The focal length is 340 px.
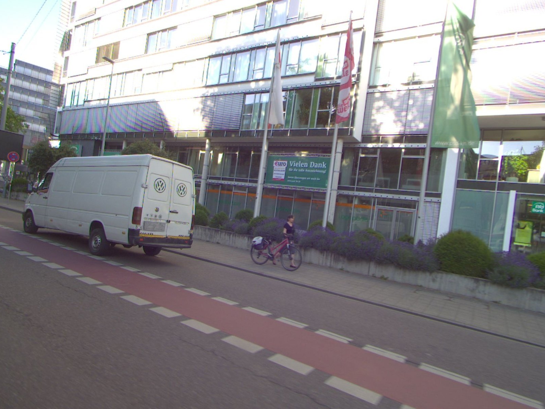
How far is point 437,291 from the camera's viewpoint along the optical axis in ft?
31.1

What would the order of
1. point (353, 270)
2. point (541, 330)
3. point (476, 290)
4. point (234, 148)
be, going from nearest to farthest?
point (541, 330) → point (476, 290) → point (353, 270) → point (234, 148)

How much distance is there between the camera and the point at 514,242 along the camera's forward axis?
55.3 ft

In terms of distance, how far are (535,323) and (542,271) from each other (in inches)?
92.2

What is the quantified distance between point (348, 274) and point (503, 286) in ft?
13.4

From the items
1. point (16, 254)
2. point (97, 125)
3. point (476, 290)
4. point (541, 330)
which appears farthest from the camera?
point (97, 125)

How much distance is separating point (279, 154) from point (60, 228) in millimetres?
15764

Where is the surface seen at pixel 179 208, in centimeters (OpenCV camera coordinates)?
(-232, 8, 833)

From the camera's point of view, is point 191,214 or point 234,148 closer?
point 191,214

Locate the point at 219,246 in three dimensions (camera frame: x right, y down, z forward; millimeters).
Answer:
(-2171, 1644, 13639)

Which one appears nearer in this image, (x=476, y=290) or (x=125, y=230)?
(x=125, y=230)

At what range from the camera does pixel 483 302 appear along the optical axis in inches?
344

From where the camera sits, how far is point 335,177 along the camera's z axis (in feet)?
67.4

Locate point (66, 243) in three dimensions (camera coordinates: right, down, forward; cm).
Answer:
(-633, 115, 1029)

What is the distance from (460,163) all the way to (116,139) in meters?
29.6

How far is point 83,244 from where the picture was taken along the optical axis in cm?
1061

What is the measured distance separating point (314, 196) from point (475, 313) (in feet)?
53.2

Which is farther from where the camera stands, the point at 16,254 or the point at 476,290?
the point at 476,290

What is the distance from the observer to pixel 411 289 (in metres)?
9.48

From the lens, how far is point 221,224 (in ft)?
47.7

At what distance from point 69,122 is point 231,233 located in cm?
3280

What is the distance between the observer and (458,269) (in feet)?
30.5

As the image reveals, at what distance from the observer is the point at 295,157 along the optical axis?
74.2 ft
